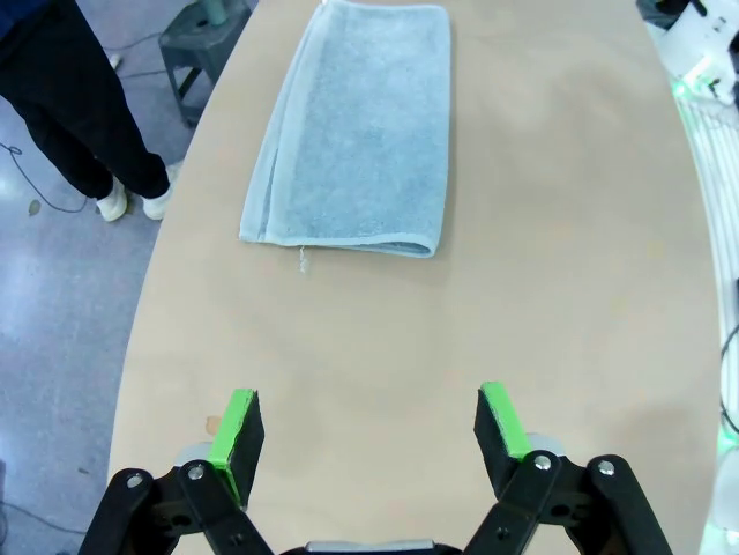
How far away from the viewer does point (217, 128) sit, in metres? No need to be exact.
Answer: 0.41 m
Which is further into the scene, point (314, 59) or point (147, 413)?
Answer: point (314, 59)
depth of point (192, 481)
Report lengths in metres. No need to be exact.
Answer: 0.09 m
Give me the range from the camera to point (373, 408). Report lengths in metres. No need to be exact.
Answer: 0.33 m
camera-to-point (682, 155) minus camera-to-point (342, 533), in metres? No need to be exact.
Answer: 0.11 m
